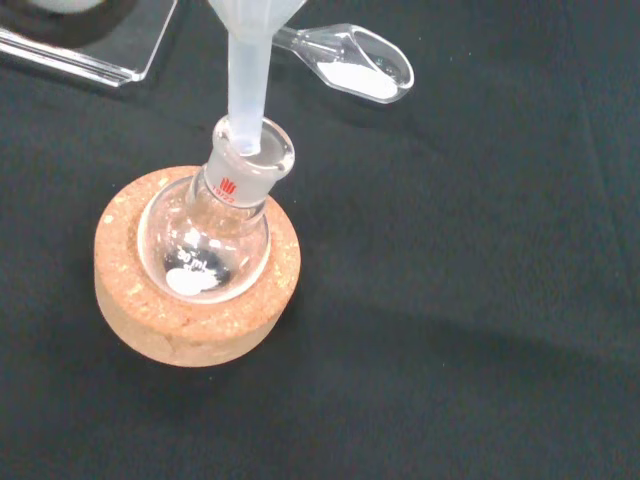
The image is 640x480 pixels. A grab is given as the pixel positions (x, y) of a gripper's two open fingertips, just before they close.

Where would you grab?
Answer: [[172, 96], [294, 137]]

